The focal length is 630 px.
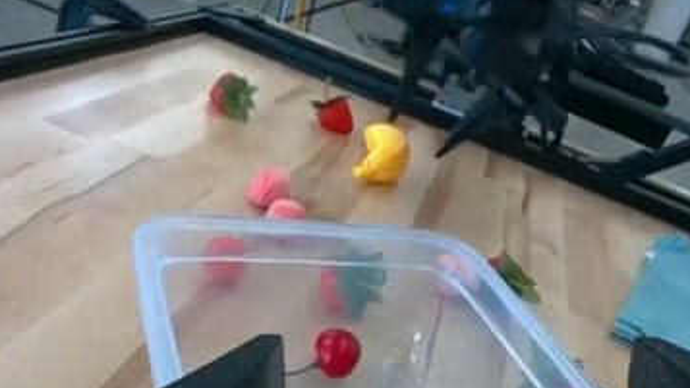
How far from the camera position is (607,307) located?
0.46 meters

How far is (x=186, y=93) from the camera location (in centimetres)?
60.0

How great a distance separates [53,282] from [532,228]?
1.258ft

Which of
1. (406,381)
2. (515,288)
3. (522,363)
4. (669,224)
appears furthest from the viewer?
(669,224)

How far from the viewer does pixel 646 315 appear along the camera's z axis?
450mm

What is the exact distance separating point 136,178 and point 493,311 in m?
0.27

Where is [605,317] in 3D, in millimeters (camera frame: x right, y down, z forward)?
(197, 93, 449)

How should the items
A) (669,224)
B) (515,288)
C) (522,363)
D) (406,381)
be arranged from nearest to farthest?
(522,363)
(406,381)
(515,288)
(669,224)

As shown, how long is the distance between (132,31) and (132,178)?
272 millimetres

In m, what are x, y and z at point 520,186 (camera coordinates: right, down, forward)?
(0.180, -0.008, 0.627)

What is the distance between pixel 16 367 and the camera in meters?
0.28

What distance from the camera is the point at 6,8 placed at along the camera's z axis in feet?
9.08

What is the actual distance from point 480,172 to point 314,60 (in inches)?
9.70

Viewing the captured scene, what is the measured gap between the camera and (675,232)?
64.3 cm

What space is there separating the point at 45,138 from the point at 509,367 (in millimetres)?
357

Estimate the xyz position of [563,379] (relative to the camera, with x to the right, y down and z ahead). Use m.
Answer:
(0.091, 0.077, 0.248)

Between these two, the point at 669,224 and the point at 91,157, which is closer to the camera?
the point at 91,157

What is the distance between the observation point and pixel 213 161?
0.50 m

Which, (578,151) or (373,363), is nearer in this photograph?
(373,363)

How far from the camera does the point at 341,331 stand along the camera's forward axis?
320 mm

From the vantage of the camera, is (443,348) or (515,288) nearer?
(443,348)

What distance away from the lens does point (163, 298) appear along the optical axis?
0.22 metres

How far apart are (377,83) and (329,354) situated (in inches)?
18.40
